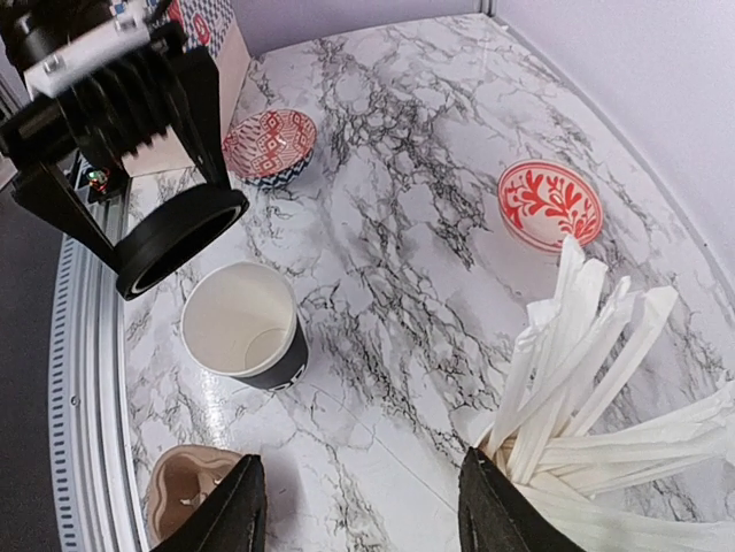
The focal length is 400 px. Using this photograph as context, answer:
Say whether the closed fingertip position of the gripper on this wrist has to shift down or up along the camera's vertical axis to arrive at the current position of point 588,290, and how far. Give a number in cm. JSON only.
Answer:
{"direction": "up", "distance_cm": 4.4}

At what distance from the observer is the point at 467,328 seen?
365mm

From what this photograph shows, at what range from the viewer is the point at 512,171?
387 mm

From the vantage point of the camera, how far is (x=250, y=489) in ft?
0.262

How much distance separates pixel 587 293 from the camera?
15.9cm

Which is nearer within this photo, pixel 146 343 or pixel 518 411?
pixel 518 411

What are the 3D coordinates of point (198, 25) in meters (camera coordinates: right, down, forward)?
(-0.200, -0.309, 0.401)

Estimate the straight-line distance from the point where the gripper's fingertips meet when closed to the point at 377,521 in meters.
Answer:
0.248

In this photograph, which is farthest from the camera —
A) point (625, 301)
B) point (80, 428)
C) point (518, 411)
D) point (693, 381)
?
point (80, 428)

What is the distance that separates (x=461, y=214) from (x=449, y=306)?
4.47 inches

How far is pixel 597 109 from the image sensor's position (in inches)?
20.44

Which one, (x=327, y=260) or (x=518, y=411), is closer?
(x=518, y=411)

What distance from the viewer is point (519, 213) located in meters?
0.405

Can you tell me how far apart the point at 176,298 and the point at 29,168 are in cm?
29.7

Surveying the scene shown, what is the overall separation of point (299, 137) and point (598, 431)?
0.470 metres

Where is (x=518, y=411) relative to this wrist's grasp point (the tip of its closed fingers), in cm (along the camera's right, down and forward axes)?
(8.8, 2.5, 10.6)

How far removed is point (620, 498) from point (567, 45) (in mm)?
675

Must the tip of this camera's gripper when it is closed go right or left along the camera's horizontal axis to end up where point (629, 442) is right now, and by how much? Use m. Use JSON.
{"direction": "right", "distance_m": 0.139}

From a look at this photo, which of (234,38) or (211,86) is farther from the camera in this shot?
(234,38)

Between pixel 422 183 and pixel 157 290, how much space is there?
0.333 m

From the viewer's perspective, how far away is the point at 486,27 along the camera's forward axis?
0.651m

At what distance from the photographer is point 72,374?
371 millimetres

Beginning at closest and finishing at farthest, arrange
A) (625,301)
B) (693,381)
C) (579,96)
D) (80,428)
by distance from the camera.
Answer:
(625,301)
(693,381)
(80,428)
(579,96)

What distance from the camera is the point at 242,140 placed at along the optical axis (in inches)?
18.44

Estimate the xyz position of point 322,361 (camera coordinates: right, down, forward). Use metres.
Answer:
(-0.034, 0.082, 0.361)

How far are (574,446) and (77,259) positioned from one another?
1.934ft

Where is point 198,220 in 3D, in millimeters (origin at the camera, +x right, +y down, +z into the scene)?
(-72, -24, 167)
